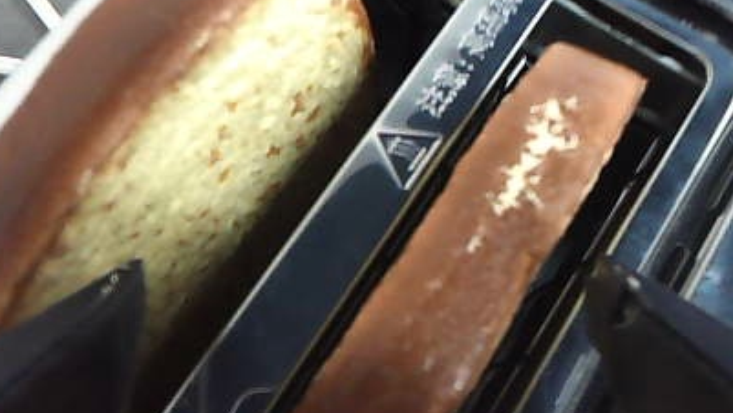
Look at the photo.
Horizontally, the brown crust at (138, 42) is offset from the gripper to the left.
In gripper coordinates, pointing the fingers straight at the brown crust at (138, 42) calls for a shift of 3.7 cm left and 3.6 cm up.
